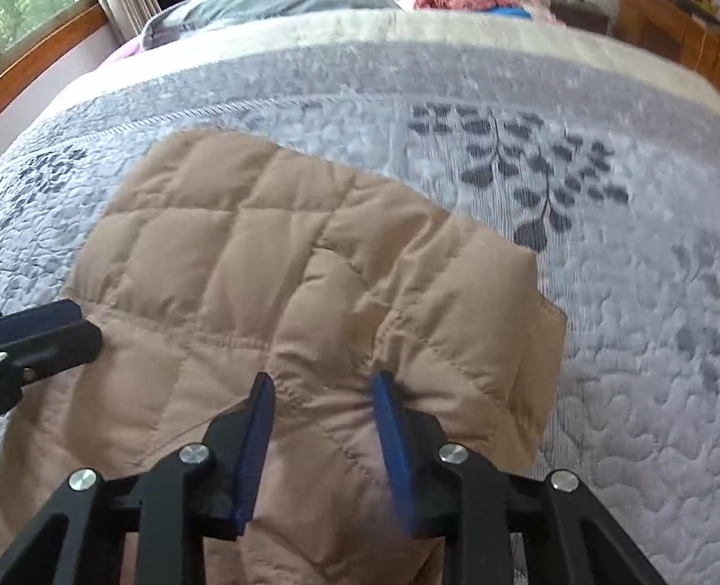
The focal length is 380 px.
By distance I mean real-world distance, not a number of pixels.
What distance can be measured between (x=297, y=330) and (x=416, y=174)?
188 mm

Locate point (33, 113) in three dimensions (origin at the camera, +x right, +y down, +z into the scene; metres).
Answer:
(-1.355, -0.773, 1.004)

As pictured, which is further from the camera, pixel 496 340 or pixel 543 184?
pixel 543 184

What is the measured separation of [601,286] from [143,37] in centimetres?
117.8

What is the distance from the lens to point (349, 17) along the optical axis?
496mm

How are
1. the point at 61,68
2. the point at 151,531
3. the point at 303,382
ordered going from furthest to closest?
1. the point at 61,68
2. the point at 303,382
3. the point at 151,531

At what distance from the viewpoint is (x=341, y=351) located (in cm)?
12.4

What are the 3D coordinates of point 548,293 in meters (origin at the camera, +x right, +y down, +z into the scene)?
(0.116, 0.001, 0.212)

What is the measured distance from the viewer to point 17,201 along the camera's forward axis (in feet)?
1.171

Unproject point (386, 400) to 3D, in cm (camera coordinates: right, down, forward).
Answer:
(0.8, 3.0, 10.3)

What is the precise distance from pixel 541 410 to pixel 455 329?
0.046m

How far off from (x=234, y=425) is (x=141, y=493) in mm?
30

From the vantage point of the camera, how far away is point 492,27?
44.1 cm

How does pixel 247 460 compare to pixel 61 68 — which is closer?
pixel 247 460

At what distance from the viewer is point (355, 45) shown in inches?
16.42

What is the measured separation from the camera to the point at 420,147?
29.0cm

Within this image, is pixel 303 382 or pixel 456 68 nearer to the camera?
pixel 303 382

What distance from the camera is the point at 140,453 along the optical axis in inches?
4.44

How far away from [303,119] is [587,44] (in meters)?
0.486

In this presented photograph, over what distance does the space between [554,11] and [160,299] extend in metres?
2.490

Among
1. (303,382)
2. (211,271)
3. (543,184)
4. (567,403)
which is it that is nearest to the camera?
(303,382)

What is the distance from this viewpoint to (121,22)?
1246mm

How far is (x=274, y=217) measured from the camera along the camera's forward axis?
0.494 ft
